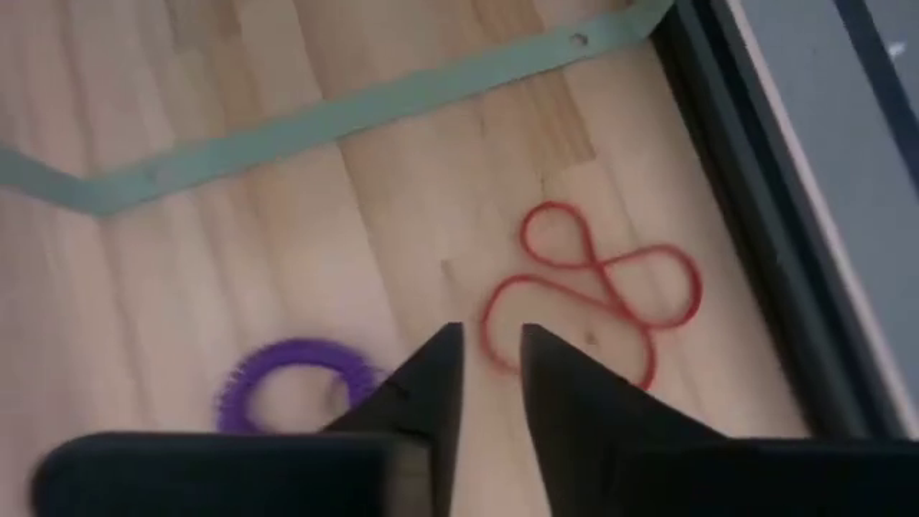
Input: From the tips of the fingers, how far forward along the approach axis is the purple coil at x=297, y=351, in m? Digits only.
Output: 0.044
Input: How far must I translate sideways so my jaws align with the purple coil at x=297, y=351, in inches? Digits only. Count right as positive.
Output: -2.6
